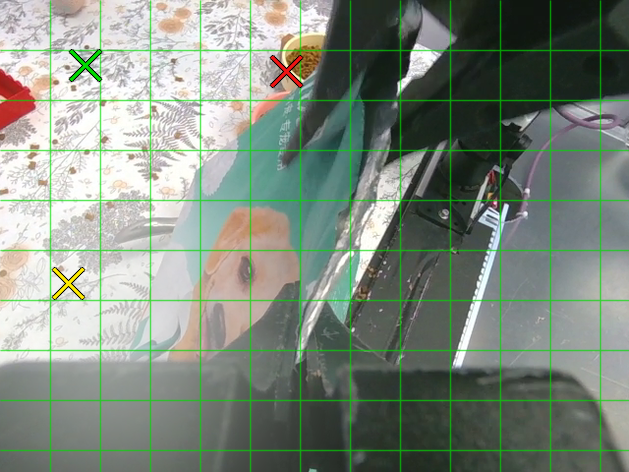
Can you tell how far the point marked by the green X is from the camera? It's about 62.5 cm away.
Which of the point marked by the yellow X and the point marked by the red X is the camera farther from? My answer is the point marked by the red X.
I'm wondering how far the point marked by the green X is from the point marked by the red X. Roughly 30.4 cm.
